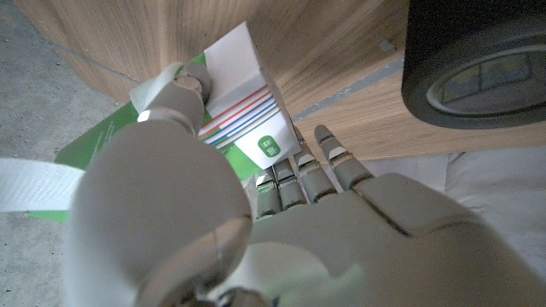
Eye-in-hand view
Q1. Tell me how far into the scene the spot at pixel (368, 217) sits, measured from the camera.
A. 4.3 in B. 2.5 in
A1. B

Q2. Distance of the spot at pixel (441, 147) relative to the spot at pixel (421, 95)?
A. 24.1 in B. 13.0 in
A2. B

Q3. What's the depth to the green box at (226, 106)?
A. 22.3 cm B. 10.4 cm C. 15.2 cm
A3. B

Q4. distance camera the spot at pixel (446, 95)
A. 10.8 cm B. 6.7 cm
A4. A

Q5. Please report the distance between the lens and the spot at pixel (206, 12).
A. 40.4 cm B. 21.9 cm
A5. B

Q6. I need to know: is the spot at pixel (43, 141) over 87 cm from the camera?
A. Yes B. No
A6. B

